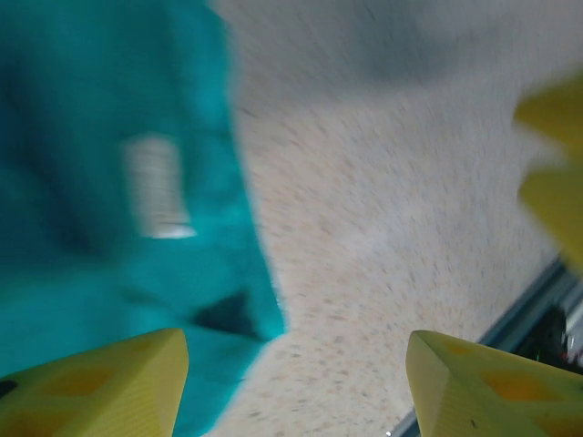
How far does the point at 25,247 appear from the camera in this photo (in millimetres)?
119

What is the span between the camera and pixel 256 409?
193mm

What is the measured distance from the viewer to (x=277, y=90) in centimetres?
18.9

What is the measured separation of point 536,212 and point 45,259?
166 mm

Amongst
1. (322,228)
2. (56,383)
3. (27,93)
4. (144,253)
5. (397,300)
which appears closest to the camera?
(56,383)

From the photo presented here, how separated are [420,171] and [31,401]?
0.253 metres

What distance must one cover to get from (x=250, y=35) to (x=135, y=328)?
14.8cm

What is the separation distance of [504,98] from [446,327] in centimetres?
21.5

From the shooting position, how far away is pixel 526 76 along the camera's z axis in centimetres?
34.7

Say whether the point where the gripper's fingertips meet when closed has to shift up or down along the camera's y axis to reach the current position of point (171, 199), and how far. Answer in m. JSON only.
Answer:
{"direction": "up", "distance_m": 0.042}

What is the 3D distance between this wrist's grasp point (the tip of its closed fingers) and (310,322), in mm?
121

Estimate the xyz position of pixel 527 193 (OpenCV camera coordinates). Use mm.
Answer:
(78, -8, 116)

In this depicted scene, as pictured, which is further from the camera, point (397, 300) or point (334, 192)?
point (397, 300)

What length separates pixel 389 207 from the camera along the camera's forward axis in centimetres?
24.4

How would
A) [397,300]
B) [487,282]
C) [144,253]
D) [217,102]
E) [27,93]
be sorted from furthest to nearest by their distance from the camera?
[487,282]
[397,300]
[217,102]
[144,253]
[27,93]

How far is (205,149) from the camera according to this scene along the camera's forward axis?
159mm

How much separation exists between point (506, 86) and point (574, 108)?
0.200m

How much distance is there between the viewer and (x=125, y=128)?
0.407 ft

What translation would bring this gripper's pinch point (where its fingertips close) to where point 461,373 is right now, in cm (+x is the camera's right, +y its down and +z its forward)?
(3.2, -0.4, -2.5)

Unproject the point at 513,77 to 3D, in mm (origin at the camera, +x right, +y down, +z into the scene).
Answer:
(211, -133, 333)

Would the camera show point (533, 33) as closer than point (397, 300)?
No

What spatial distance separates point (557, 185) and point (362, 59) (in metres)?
0.150

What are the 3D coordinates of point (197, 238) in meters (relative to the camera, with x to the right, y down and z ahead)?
(-0.042, 0.009, 0.160)

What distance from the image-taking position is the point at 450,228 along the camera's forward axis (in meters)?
0.287

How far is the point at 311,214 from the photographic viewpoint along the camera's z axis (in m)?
0.206

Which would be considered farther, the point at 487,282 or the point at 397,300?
the point at 487,282

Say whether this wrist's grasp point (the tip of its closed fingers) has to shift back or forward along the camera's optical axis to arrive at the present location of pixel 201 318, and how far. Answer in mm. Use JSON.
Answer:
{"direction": "forward", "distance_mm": 66}
